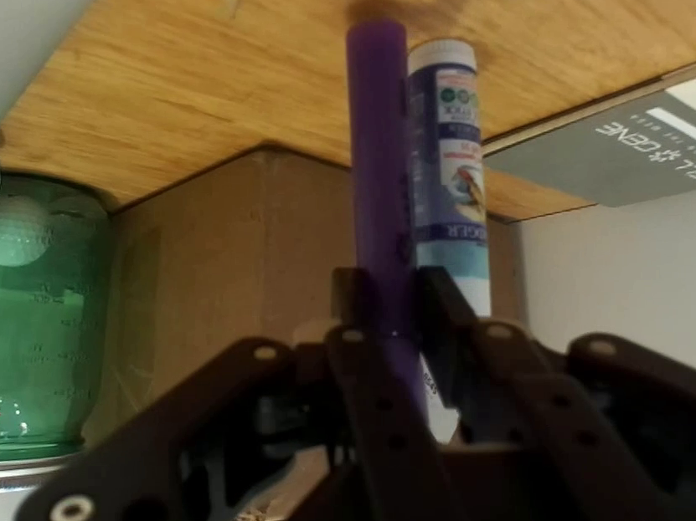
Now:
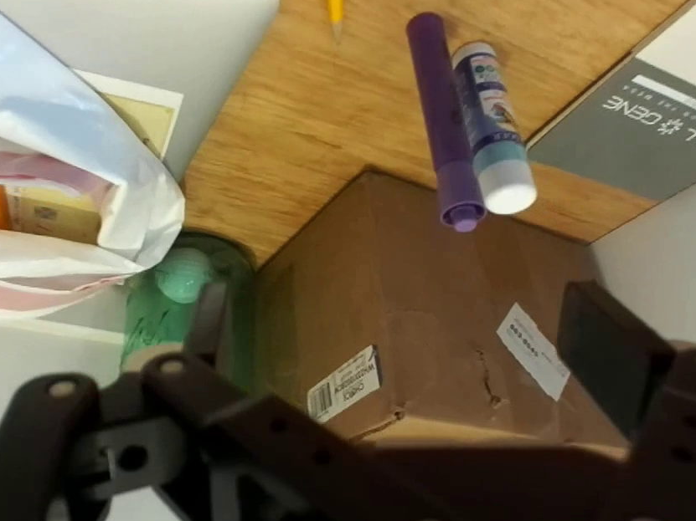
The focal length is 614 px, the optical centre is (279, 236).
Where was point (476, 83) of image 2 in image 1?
[438, 120]
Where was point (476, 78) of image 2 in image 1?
[441, 111]
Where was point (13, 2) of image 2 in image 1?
out of view
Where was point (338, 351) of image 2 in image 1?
hidden
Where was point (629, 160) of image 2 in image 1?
[598, 175]
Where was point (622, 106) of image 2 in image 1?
[619, 132]
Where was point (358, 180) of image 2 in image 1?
[253, 156]
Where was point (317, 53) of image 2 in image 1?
[196, 19]
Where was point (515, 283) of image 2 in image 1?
hidden
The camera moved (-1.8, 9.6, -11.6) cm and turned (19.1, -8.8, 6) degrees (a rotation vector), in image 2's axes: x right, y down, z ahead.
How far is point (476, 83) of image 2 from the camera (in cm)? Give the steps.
In image 1: (438, 120)
Lens distortion: small
Corrected for the turn = (438, 120) rotated by (-19.1, 8.8, -6) degrees = (539, 304)
Shift in y = 304 - 83 = 221 px
Pixels from centre = 304 - 236 = 68 px
Depth = (focal length · move down - pixels from centre · move ahead) / shift = (614 · 9.6 - 68 · (-11.6)) / 221 = (5894.4 - (-788.8)) / 221 = 6683.2 / 221 = 30.2 cm
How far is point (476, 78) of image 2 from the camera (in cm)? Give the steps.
In image 1: (441, 111)
Lens distortion: small
Corrected for the turn = (441, 111) rotated by (-19.1, 8.8, -6) degrees = (540, 295)
Shift in y = 295 - 78 = 217 px
Pixels from centre = 295 - 236 = 59 px
Depth = (focal length · move down - pixels from centre · move ahead) / shift = (614 · 9.6 - 59 · (-11.6)) / 217 = (5894.4 - (-684.4)) / 217 = 6578.8 / 217 = 30.3 cm
